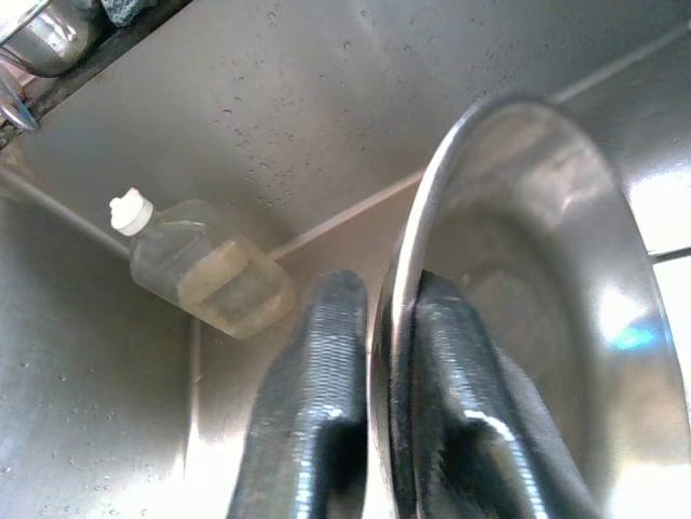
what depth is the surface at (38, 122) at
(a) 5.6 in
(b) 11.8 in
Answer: (b) 11.8 in
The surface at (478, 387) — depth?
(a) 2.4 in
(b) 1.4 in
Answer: (a) 2.4 in
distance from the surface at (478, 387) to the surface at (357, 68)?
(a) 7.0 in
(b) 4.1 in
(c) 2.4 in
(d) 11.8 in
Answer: (d) 11.8 in
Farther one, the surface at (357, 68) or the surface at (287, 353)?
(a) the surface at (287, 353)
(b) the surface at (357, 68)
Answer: (b) the surface at (357, 68)
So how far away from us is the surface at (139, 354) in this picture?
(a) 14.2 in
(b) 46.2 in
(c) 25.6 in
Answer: (a) 14.2 in
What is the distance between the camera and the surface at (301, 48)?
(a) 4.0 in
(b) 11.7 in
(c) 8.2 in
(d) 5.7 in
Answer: (b) 11.7 in
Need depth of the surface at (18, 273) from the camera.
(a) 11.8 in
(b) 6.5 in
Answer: (a) 11.8 in
